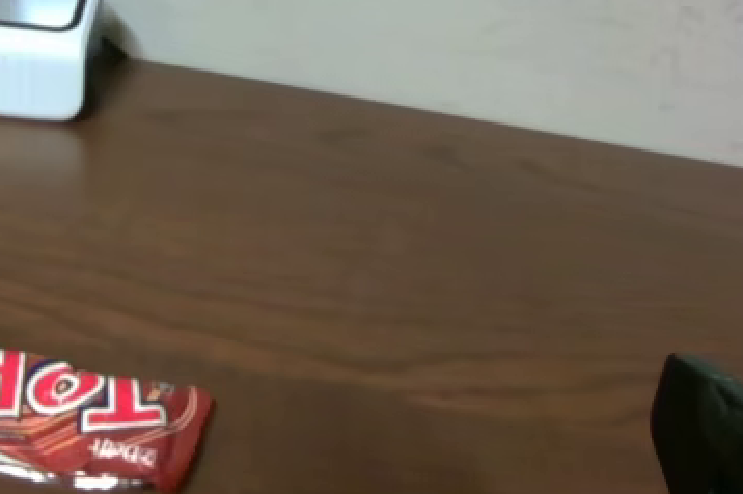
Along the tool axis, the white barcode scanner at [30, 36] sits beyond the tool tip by 38.2 centimeters.
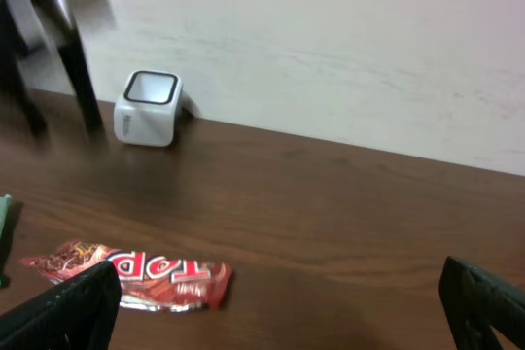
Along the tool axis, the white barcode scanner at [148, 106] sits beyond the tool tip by 38.4 centimeters.
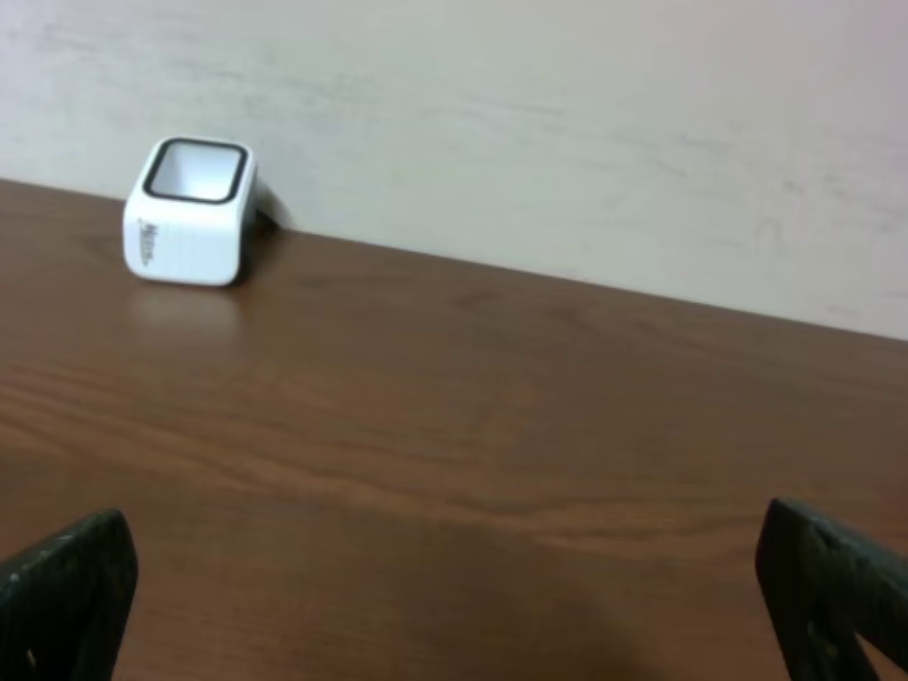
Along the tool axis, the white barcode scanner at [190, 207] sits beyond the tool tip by 38.3 centimeters.
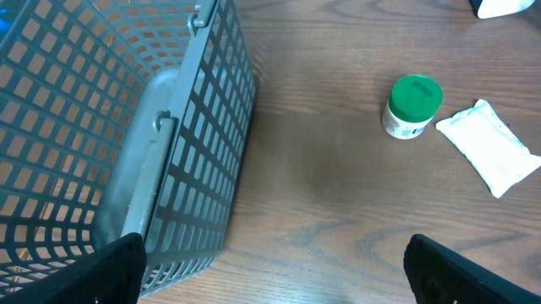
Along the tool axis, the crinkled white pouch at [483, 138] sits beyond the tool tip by 30.5 centimeters.
